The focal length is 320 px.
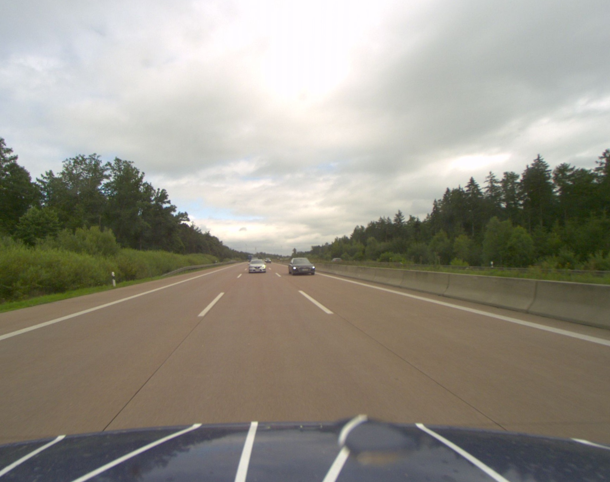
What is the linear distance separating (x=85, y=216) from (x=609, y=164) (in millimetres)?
114887

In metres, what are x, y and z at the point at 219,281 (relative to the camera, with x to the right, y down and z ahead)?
(-6.24, 2.93, 22.13)

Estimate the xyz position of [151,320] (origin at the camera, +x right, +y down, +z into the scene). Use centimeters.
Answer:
(-431, 221, 826)

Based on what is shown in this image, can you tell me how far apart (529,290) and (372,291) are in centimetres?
677

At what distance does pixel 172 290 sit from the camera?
54.1ft

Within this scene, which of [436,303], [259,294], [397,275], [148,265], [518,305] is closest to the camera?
[518,305]

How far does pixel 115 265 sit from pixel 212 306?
1907 cm

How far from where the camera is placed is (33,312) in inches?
386

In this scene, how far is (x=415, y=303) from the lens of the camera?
37.1ft

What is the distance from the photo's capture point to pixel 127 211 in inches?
2545

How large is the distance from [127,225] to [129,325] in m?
68.4

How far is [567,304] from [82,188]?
261 feet

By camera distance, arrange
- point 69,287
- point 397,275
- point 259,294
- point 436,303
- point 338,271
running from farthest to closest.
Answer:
point 338,271 → point 69,287 → point 397,275 → point 259,294 → point 436,303

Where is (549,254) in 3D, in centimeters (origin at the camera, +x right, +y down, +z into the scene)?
(3500, 232, 5364)

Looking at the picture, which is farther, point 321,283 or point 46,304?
point 321,283

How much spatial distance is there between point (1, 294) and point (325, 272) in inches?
959

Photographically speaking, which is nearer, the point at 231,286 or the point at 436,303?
the point at 436,303

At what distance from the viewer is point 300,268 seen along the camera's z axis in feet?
101

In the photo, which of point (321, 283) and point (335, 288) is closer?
point (335, 288)

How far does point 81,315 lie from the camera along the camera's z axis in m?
9.21

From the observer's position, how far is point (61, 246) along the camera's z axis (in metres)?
27.5

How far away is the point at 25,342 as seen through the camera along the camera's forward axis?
5938 mm

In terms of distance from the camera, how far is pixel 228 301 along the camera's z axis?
11.9 metres
